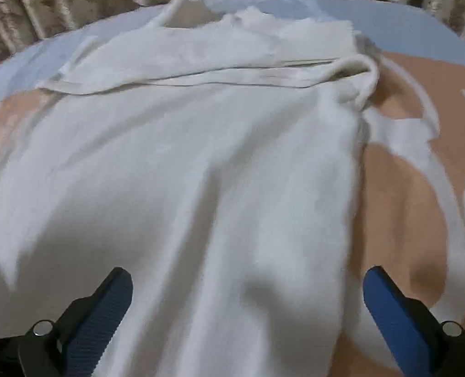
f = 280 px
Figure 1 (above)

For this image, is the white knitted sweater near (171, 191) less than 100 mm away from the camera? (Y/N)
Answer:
N.
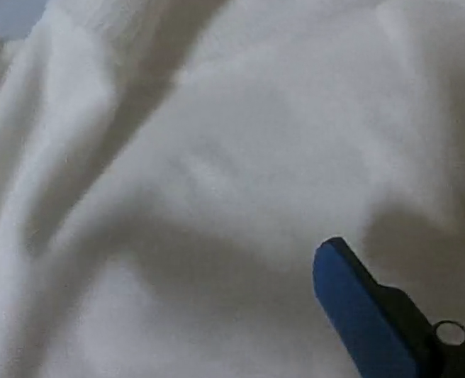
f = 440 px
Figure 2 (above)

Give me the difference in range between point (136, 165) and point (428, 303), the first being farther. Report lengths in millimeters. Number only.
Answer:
27
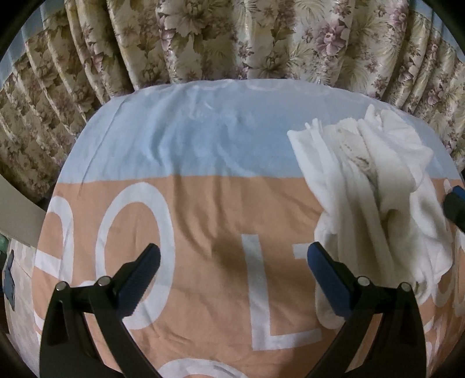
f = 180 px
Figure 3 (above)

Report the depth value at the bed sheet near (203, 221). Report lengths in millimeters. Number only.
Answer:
166
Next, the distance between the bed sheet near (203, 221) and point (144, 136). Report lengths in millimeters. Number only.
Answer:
158
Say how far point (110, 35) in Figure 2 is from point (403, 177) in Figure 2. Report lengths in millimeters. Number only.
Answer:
129
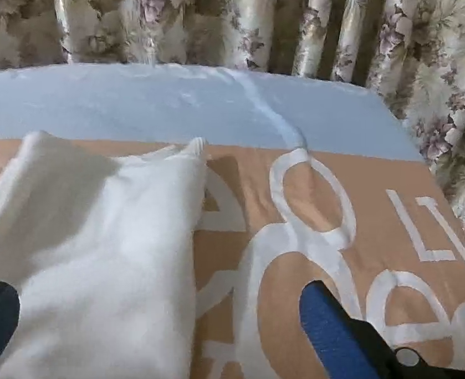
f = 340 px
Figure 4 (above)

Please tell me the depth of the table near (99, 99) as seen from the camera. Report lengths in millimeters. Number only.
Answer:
494
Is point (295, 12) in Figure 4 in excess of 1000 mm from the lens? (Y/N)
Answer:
N.
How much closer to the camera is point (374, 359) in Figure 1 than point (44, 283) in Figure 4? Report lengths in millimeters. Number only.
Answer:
98
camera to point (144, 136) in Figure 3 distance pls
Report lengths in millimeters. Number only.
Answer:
227
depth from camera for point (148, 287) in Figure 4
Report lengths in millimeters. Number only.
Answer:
223
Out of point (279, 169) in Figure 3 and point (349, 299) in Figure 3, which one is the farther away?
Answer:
point (279, 169) in Figure 3
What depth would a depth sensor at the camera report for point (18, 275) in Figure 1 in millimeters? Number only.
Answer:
168
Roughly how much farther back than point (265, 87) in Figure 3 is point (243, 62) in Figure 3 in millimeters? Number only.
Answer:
146
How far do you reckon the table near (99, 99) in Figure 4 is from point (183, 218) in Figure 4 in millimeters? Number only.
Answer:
325
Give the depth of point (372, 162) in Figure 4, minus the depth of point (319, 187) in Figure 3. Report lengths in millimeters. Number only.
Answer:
291
